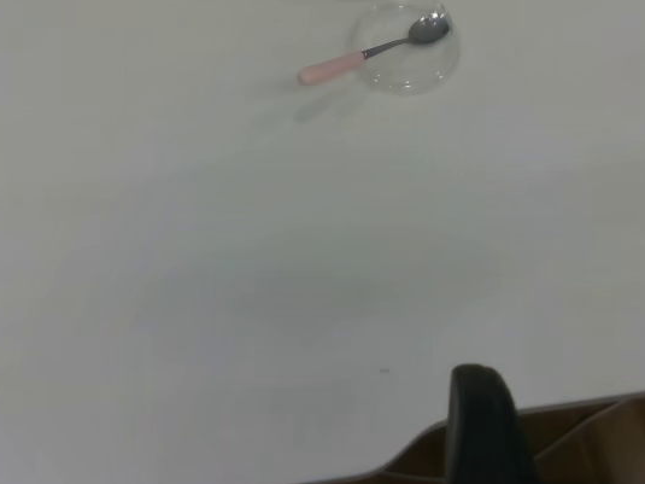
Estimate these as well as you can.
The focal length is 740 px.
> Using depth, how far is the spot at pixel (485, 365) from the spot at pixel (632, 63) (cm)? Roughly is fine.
27 cm
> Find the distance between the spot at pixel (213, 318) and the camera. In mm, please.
494 mm
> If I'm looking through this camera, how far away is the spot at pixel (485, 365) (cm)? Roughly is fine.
47 cm
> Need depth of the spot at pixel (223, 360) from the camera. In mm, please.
481 mm
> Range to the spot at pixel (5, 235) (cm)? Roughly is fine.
53 cm
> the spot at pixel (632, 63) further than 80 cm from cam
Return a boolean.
False
